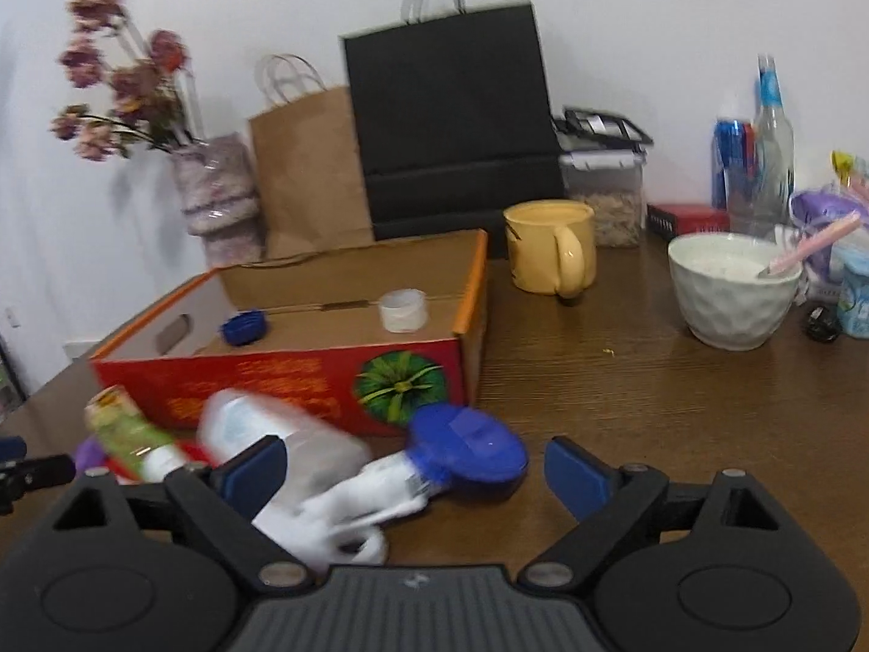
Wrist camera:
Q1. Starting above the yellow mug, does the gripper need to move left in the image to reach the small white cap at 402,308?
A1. yes

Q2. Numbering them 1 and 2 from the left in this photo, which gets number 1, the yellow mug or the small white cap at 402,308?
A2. the small white cap

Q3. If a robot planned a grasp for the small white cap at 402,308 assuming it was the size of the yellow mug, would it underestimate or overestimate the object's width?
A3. overestimate

